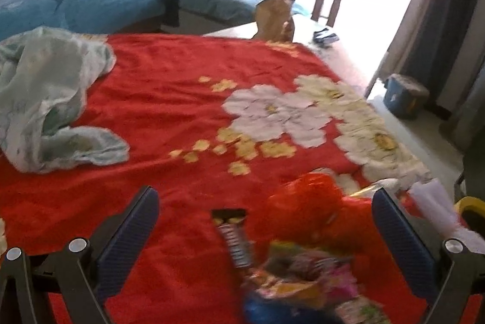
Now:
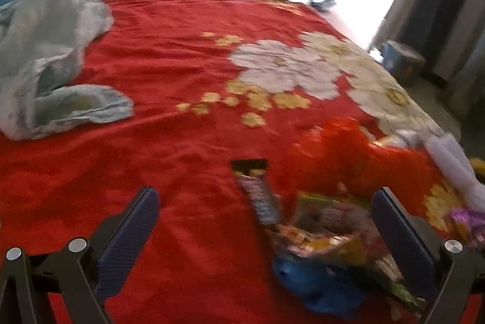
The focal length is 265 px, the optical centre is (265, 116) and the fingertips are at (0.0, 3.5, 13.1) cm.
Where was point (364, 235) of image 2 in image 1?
[324, 284]
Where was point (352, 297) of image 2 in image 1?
out of view
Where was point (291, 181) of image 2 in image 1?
[267, 229]
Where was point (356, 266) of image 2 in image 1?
[315, 310]
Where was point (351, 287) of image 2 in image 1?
out of view
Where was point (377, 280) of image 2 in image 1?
[337, 323]
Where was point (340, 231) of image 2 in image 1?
[306, 277]
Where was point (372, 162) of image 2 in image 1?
[344, 214]
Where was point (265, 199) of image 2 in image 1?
[240, 245]
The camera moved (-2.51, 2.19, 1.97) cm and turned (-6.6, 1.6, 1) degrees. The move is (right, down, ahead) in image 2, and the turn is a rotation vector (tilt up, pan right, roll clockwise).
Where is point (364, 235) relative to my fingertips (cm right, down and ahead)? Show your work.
Match in image 1: (324, 284)
Lens distortion: large, but it mostly cancels out here
Without the rotation = (324, 284) rotated by (6.6, -1.6, -1) degrees = (315, 242)
Shift in x = 315 - 364 = -49 px
Pixels from centre = 315 - 265 = 50 px
Depth = (focal length * move right - pixels from centre * move ahead) / shift = (265 * (-2.51) - 50 * 1.97) / (-49) = (-665.15 - 98.5) / (-49) = -763.65 / (-49) = 15.6 cm
Right of the camera ~ 6.6 cm
Down from the camera ~ 8.0 cm
From the fingertips = (right, down, depth) - fingertips = (6.6, 8.0, 15.6) - (0.0, 3.5, 13.1) = (6.6, 4.5, 2.5) cm
Is that point where the fingertips would close? no
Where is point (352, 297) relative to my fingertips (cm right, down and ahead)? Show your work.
Match in image 1: out of view, so can't triangulate
Estimated depth ~ 13.9 cm
Right of the camera ~ 5.8 cm
Down from the camera ~ 12.0 cm
From the fingertips = (right, down, depth) - fingertips = (5.8, 12.0, 13.9) - (0.0, 3.5, 13.1) = (5.8, 8.5, 0.8) cm
Is that point where the fingertips would close? no
